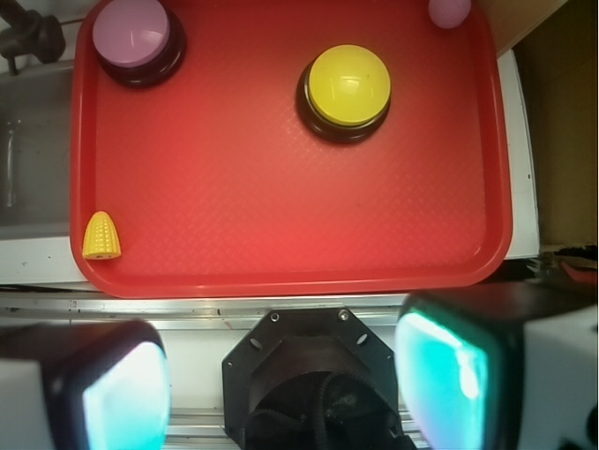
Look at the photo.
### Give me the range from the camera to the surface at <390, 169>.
0.326 m

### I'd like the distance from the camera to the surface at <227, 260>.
0.318 m

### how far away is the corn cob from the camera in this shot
0.297 m

